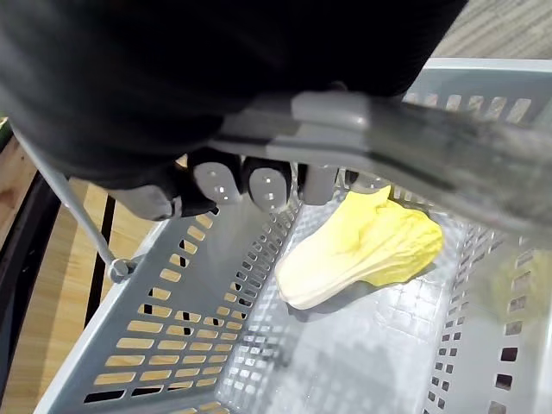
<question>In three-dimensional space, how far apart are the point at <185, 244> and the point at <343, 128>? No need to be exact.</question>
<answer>8 inches.</answer>
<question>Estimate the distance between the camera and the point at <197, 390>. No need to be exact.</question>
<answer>11 inches.</answer>
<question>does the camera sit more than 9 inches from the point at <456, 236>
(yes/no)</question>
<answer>Yes.</answer>
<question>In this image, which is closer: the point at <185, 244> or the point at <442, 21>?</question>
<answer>The point at <442, 21>.</answer>
